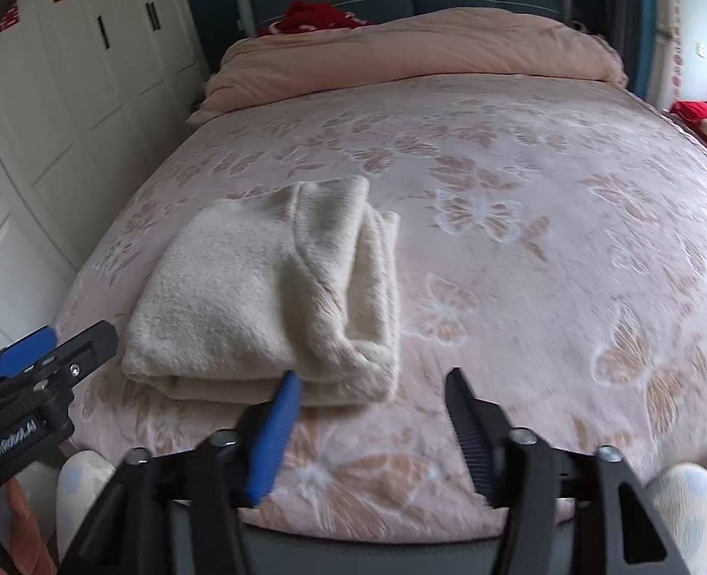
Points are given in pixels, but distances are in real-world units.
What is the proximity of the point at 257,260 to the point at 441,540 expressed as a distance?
303 millimetres

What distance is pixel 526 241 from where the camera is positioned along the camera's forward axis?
35.1cm

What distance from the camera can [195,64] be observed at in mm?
1486

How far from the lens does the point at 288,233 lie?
319 millimetres

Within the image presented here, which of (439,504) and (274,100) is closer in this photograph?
(439,504)

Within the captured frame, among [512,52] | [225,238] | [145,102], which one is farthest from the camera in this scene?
[145,102]

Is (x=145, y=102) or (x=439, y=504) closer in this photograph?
(x=439, y=504)

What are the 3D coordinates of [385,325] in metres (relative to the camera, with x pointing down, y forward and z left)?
(0.032, 0.260, -0.027)

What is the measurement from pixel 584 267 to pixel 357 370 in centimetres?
30.9

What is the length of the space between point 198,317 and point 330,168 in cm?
39.6

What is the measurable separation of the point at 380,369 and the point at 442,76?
103.8 cm

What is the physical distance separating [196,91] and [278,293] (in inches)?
81.65

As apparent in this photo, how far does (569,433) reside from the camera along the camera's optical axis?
0.675ft

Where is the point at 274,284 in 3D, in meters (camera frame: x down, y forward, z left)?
(-0.003, 0.270, 0.070)

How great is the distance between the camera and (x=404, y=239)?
39.0 centimetres

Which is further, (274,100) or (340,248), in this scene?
(274,100)

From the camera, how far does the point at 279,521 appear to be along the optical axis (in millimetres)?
211

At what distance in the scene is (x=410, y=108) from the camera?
696mm

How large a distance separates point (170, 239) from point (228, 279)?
13.56 inches

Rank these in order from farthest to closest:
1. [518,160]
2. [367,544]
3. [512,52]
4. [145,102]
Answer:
1. [145,102]
2. [512,52]
3. [518,160]
4. [367,544]

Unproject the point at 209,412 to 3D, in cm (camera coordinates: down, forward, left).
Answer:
(13.3, 29.5, 15.8)

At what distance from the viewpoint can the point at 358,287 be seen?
0.947 ft

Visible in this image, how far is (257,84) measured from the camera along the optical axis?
0.870 metres
